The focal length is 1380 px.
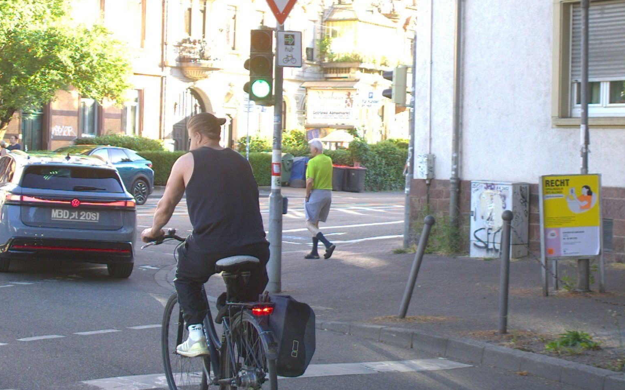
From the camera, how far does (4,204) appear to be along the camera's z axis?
55.6 ft

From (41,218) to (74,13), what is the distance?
28579mm

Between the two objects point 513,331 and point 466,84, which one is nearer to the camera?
point 513,331

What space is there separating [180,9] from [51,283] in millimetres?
41687

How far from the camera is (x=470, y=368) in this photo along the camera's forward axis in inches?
422

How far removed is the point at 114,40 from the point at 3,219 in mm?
27376

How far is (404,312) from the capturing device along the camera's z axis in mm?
13824

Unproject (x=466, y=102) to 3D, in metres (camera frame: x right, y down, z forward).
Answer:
(2.21, -1.32, 19.78)

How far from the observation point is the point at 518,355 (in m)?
10.7

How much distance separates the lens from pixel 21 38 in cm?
4273

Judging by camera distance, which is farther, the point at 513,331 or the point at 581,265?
the point at 581,265

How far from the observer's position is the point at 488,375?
10.4 meters

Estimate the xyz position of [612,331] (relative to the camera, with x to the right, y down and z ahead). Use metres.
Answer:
(2.56, 1.16, 11.83)

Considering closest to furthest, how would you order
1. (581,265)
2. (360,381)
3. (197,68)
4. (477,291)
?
(360,381), (477,291), (581,265), (197,68)

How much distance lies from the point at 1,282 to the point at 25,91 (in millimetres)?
27884

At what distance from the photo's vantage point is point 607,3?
709 inches

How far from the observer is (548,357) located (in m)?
10.6

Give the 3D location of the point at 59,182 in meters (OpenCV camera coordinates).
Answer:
(-3.05, -0.15, 16.63)

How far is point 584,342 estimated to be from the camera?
11.0 meters

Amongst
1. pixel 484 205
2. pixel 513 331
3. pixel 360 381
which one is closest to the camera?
pixel 360 381

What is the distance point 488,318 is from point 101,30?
112 ft

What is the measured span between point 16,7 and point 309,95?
25.7 m

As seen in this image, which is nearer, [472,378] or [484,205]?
[472,378]
